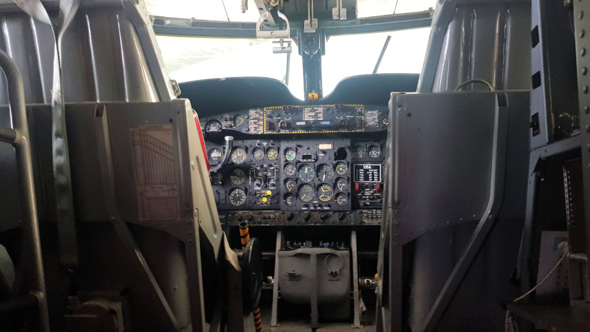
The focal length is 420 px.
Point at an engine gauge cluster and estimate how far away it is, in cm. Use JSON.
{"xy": [316, 174], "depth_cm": 199.1}
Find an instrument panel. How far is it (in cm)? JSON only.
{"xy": [298, 165], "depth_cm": 200.7}
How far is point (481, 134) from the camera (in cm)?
97.0
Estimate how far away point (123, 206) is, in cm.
99.1
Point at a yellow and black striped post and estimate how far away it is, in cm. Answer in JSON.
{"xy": [244, 241], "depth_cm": 138.4}
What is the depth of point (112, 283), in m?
1.017
